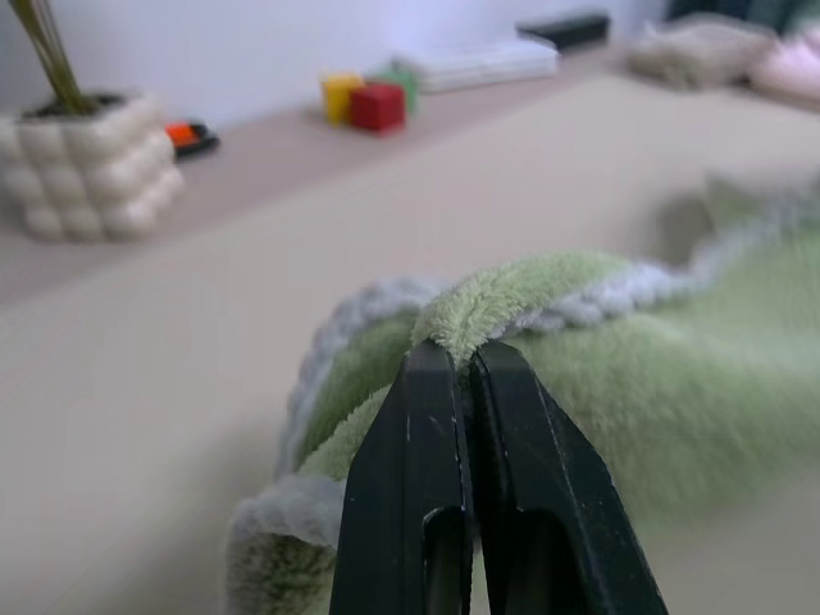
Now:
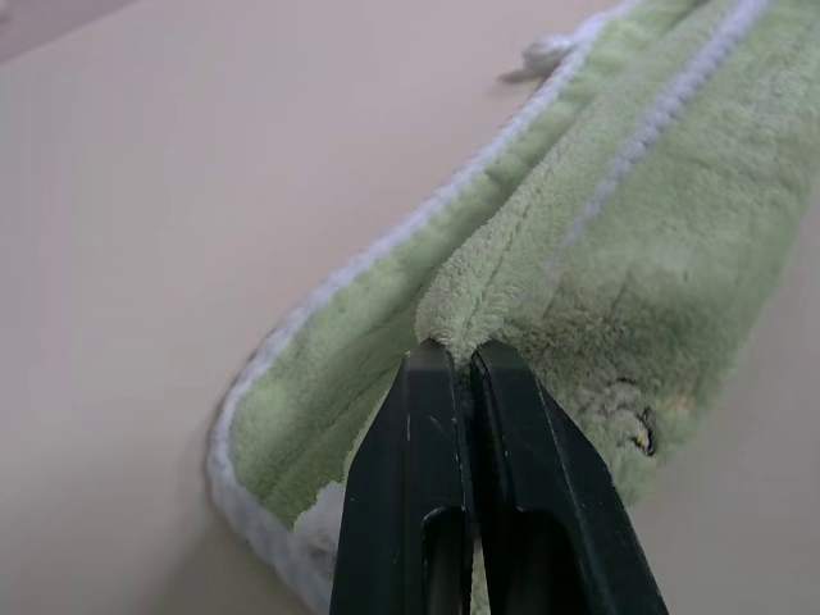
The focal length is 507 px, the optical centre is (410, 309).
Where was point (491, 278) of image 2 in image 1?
moved
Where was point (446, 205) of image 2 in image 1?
hidden
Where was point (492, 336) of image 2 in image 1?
moved
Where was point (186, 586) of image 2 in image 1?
out of view
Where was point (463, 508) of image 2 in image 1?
on the gripper
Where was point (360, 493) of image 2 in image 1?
on the gripper
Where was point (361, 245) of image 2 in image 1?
hidden
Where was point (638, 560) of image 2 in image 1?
on the gripper
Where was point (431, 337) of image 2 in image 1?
on the gripper
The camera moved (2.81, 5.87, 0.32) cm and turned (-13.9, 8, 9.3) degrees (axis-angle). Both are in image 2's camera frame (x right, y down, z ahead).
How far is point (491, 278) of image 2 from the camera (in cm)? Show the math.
In image 1: it moved, so can't triangulate
Estimated depth: about 9.7 cm
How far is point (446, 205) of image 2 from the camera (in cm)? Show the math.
In image 1: hidden, so can't triangulate
Estimated depth: about 18.5 cm
